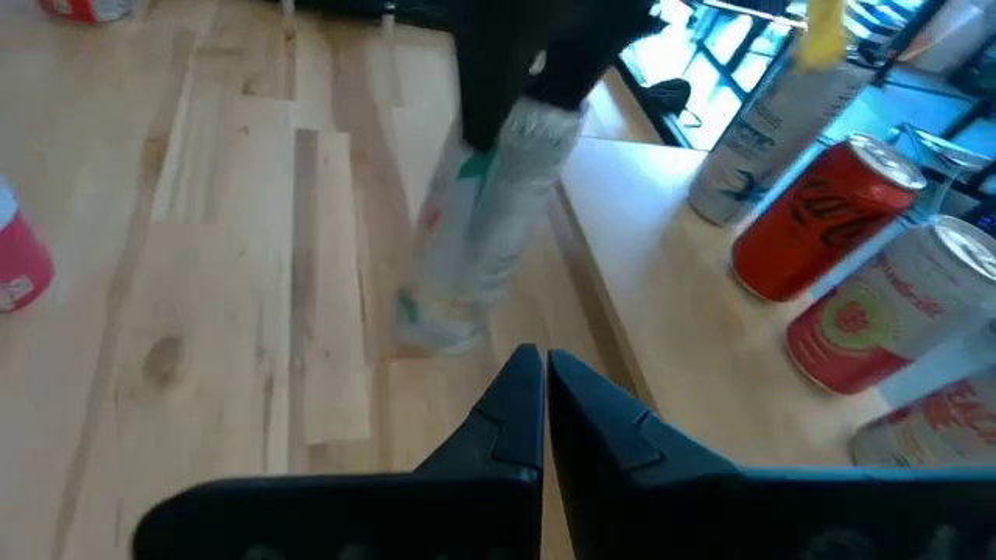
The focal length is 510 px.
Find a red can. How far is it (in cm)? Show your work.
Position in the image: (859, 185)
Edge pixels: (794, 182), (850, 251)
Apparent size = √((850 − 794)² + (251 − 182)²) = 89 px
Real size ≈ 6.0 cm
Distance from the camera = focal length × real size / apparent size = 510 × 6.0 / 89 = 34.4 cm
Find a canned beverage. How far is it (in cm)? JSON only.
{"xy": [939, 433], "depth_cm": 27.4}
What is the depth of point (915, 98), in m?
3.778
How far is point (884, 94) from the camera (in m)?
3.659
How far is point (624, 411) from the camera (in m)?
0.074
